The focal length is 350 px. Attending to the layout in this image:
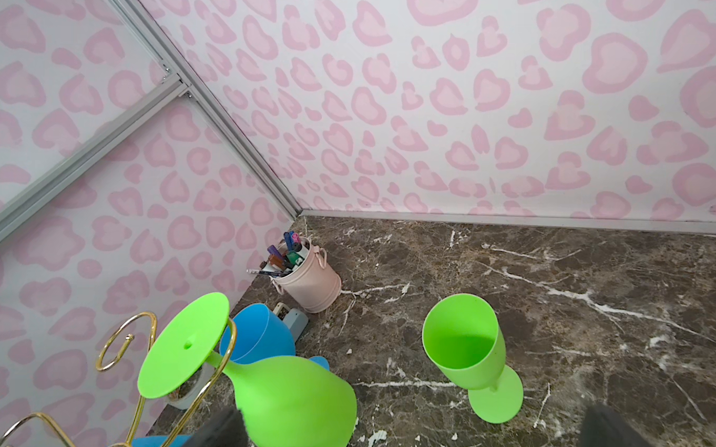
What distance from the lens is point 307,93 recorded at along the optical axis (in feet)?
2.295

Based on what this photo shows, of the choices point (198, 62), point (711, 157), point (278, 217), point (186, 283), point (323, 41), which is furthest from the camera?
point (278, 217)

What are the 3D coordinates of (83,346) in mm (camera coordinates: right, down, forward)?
(-498, 213, 736)

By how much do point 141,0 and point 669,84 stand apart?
35.07 inches

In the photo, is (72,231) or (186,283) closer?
(72,231)

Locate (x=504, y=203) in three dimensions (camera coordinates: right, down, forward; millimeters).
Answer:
(283, -36, 641)

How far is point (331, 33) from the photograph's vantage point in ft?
1.901

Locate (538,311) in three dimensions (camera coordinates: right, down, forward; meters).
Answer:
(0.271, 0.123, 0.492)

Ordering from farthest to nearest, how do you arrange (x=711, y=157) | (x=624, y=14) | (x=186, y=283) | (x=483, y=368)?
1. (x=186, y=283)
2. (x=711, y=157)
3. (x=624, y=14)
4. (x=483, y=368)

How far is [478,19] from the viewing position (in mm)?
444

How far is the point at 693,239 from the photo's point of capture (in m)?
0.438

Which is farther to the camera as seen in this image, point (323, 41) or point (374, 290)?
point (374, 290)

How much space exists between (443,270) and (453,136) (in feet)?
0.738

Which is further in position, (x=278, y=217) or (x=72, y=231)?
(x=278, y=217)

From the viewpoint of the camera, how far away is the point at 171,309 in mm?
844

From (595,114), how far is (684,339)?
0.291 metres

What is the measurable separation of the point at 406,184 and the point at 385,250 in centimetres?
13.8

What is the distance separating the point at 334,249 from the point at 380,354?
0.294 m

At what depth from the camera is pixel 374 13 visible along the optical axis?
1.697 feet

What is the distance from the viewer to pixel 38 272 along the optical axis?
0.687 metres

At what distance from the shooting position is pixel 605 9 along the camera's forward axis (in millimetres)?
362

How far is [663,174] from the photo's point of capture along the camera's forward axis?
448 mm

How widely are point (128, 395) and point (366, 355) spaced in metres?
0.524
